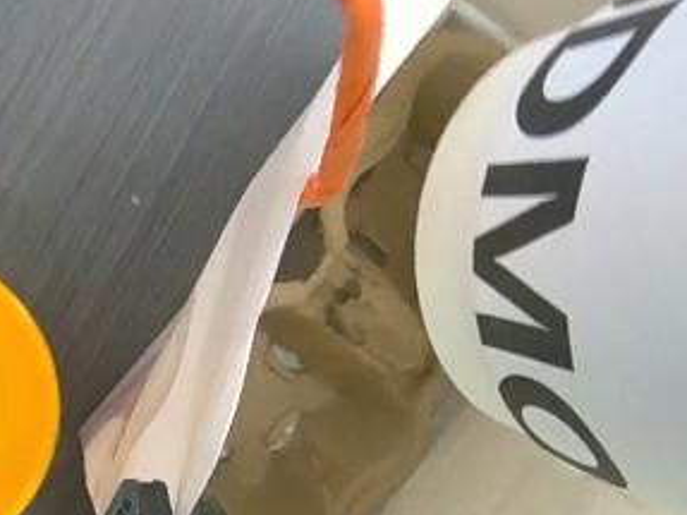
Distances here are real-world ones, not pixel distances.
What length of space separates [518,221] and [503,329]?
1.5 centimetres

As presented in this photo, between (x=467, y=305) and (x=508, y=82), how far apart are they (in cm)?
2.9

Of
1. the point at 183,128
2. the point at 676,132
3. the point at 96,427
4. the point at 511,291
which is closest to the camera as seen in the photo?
the point at 676,132

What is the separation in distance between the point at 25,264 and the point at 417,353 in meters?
0.158

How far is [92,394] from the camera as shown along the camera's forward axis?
1.204 ft

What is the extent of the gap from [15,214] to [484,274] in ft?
0.923

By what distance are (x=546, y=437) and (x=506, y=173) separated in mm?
35

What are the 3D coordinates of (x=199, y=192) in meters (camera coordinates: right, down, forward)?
(-0.058, -0.026, 0.383)

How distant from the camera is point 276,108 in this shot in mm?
393

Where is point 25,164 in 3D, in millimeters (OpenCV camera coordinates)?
(-125, -37, 365)

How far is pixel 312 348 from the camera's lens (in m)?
0.378

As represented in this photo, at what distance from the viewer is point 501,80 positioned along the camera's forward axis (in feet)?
0.440

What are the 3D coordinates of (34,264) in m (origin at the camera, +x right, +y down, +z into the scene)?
(-0.122, 0.002, 0.364)

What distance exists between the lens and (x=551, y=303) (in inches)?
4.40

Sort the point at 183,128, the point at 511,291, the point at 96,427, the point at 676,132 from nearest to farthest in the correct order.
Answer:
the point at 676,132 → the point at 511,291 → the point at 96,427 → the point at 183,128

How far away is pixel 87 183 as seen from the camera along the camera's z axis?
0.371 meters

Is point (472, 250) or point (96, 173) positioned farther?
point (96, 173)

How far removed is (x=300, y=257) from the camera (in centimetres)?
37.2

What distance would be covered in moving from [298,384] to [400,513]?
66 mm

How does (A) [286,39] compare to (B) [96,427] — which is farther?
(A) [286,39]

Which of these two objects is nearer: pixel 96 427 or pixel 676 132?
pixel 676 132

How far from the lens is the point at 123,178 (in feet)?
1.230

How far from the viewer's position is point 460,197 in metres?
0.129
